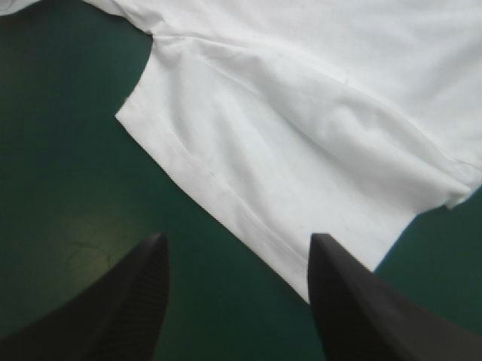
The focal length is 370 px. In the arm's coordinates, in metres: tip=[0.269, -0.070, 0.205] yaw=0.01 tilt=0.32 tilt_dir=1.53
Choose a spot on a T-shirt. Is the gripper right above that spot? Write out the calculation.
T-shirt: at (302, 151)
Spot straight below the gripper: (237, 204)
Offset right in the image ≈ 0.041 m
Offset up in the image ≈ 0.032 m
Image right, in the arm's axes = (cos(yaw), sin(yaw)) = (cos(0.01), sin(0.01)) = (1.000, 0.010)
Image up, in the arm's axes = (-sin(yaw), cos(yaw)) = (-0.010, 1.000)
Move = offset right × image right + offset up × image up = 0.041 × (1.000, 0.010) + 0.032 × (-0.010, 1.000) = (0.041, 0.032) m
Goal = tip + move = (0.269, -0.070) + (0.041, 0.032) = (0.310, -0.038) m
Length of the move = √(0.041² + 0.032²) = 0.052 m
Lined up (within 0.02 m)? 0.052 ≥ 0.02, so no
